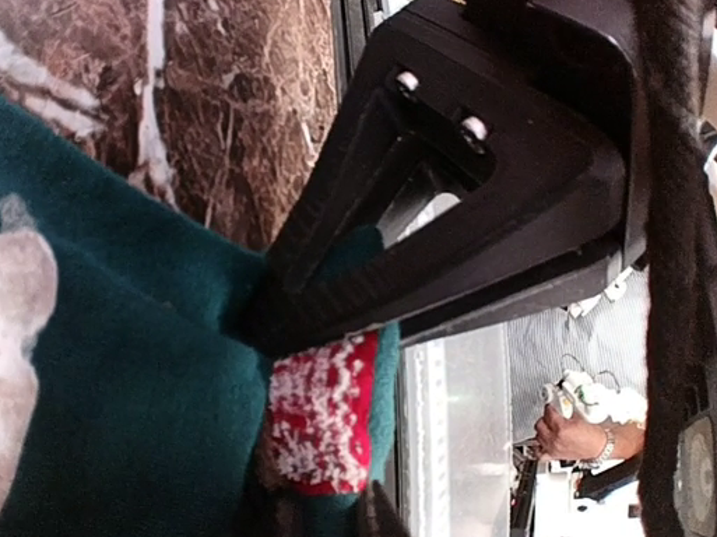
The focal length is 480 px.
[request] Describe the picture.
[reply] A black gripper holds dark teal fabric with a red and white patch near a brown marbled surface, while a person's hand and a striped garment are visible in the background.
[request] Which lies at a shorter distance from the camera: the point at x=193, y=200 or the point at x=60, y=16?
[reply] point at x=60, y=16
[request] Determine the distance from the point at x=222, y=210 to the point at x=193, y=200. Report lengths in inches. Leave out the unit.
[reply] 0.4
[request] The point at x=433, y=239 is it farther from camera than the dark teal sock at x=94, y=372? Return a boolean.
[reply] True
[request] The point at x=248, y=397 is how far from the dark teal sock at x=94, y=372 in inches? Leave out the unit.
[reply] 1.2
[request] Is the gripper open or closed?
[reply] The gripper looks closed, with its fingers pinched on fabric.
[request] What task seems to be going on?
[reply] The gripper seems to be picking up or handling a piece of fabric.
